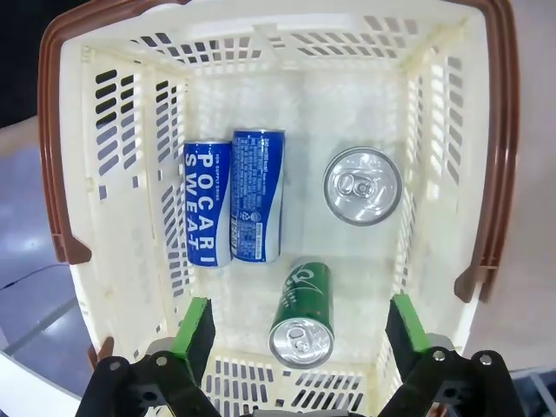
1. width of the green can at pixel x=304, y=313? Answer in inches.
1.9 in
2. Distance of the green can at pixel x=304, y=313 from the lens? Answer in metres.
0.242 m
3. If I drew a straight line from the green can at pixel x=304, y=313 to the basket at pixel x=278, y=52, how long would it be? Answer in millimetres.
215 mm
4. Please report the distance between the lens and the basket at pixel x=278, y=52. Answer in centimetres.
24.0 cm
